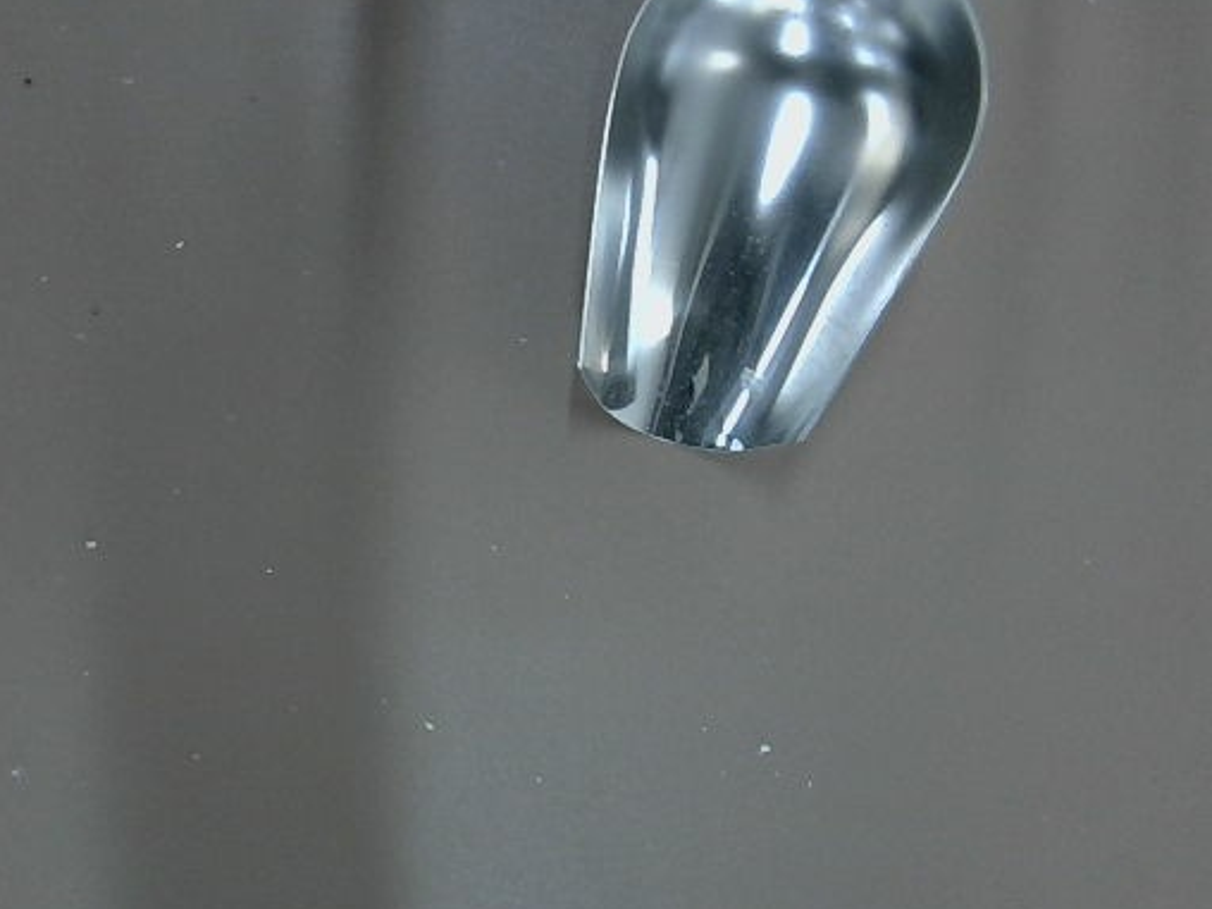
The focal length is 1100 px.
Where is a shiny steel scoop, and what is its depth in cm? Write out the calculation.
Pixel: (781, 187)
Edge pixels: (606, 107), (955, 188)
Size in the image = sqrt((955 - 606)^2 + (188 - 107)^2) = 358 px
True size: about 9.6 cm
Distance = focal length * true size / size in the image = 1100 * 9.6 / 358 = 29.5 cm
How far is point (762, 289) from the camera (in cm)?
30.8
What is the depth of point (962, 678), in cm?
33.4
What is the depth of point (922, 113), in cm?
29.4
